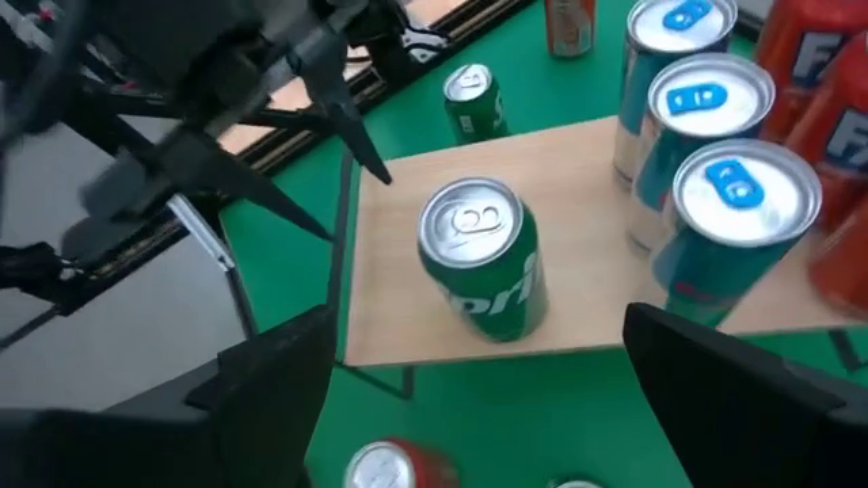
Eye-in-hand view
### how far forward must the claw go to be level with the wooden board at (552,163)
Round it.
28 cm.

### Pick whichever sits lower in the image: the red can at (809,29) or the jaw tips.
The jaw tips.

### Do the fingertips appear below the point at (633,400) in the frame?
No.

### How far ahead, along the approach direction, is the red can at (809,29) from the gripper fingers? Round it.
17 cm.

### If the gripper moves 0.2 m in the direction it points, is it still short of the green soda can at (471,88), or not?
Yes.

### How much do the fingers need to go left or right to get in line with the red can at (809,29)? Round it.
Right by 20 cm.

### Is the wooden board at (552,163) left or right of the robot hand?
Right.

